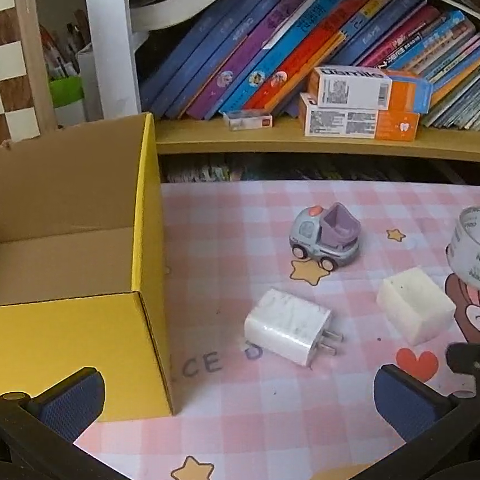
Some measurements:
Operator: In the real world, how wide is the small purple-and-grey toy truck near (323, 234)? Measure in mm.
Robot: around 61 mm
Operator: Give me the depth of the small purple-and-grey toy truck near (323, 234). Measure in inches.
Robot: around 13.9 in
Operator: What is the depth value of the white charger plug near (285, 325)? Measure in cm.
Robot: around 28.4 cm
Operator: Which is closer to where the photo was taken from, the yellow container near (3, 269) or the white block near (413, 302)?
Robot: the white block
